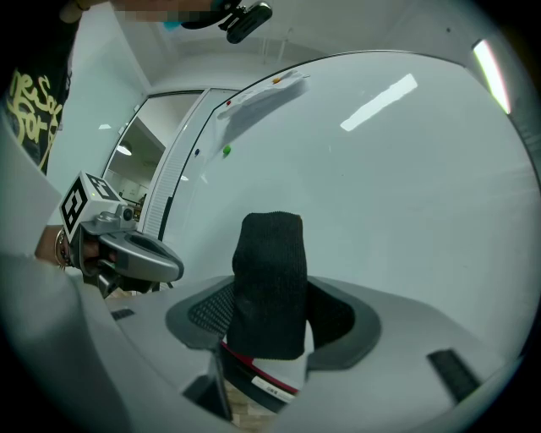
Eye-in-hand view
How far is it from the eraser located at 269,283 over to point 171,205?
0.564m
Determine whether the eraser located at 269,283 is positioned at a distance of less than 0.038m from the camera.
no
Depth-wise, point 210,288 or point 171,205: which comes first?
point 210,288
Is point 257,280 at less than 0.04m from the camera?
no
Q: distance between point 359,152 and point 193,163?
0.540m
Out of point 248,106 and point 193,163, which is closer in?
point 248,106
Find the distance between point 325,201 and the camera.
0.146m
